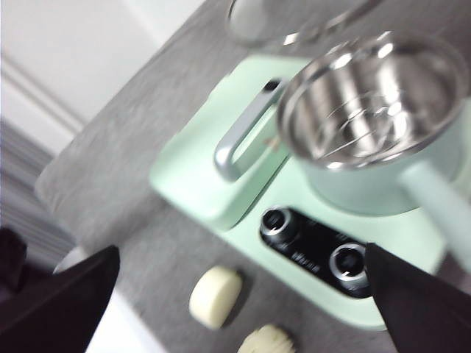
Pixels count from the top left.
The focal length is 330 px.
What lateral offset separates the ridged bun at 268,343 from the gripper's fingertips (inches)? right: 1.0 inches
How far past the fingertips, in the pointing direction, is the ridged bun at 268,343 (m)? about 0.136 meters
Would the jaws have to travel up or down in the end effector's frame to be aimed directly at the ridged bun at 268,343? down
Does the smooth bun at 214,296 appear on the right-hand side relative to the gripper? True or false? false
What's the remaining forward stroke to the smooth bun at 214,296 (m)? about 0.183 meters
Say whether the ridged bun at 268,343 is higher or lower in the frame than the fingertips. lower
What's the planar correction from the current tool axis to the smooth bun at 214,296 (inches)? left: 1.2 inches, down: 7.1 inches
